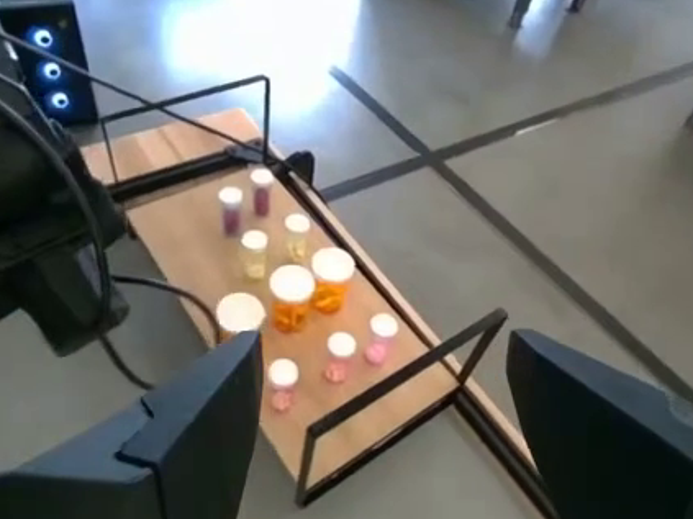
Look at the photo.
Seen from the camera, point (374,462) lies at a depth of 1.8 ft.
Point (356,159) is at a depth of 7.3 ft.
Looking through the camera, point (146,10) is about 9.4 ft away.
